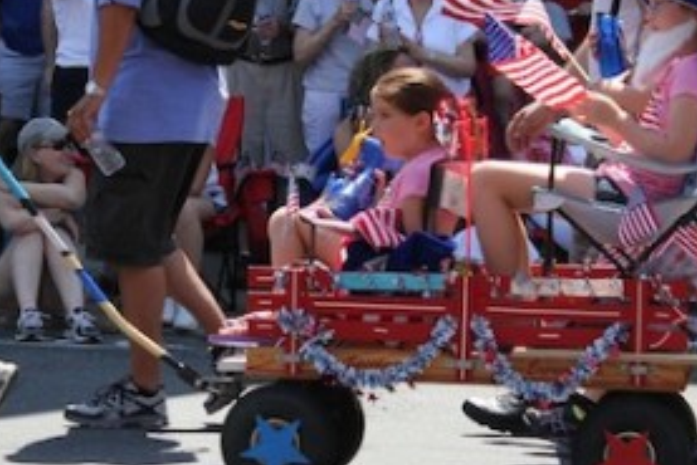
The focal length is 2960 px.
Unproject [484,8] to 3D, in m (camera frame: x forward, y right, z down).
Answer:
(8.52, 0.39, -0.65)

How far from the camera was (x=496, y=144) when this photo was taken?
1413 centimetres

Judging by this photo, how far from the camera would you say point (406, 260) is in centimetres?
847

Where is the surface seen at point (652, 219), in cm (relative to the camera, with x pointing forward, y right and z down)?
(831, 85, -4)

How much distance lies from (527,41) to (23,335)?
4700 millimetres

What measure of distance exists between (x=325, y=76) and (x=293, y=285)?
20.3 ft

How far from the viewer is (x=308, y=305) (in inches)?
326

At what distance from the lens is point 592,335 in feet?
26.7

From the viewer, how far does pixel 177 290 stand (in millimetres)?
9780

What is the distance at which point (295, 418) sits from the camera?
27.2 feet

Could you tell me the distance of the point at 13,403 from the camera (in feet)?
34.5

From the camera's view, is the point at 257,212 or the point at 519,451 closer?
the point at 519,451

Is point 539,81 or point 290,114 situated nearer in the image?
point 539,81

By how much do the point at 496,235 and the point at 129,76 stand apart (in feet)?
5.19

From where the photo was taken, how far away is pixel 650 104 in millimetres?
8361

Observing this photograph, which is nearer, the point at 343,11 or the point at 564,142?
the point at 564,142

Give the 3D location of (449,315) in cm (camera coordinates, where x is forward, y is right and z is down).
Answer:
(825, 28, 23)

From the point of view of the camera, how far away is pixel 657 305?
814 cm

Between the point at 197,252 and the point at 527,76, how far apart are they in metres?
5.24

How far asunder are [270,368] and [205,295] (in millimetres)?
1514

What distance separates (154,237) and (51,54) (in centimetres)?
560
